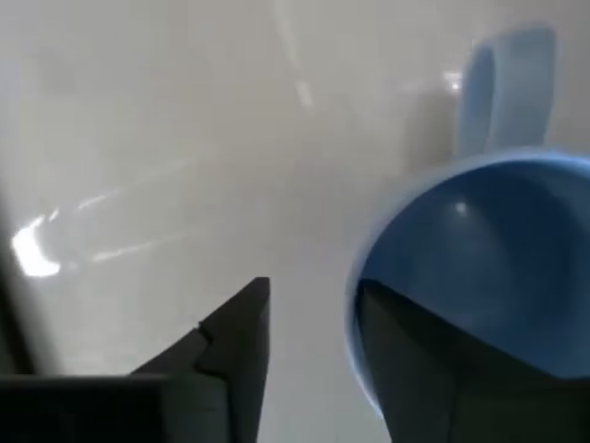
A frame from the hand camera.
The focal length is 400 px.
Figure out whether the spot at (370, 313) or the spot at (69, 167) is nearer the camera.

the spot at (370, 313)

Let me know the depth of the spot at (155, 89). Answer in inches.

9.7 inches

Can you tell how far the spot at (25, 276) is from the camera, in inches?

10.1 inches

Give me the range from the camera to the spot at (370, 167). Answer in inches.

8.7 inches

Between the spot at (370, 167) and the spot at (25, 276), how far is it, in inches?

9.2 inches

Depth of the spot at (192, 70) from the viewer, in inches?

9.4 inches

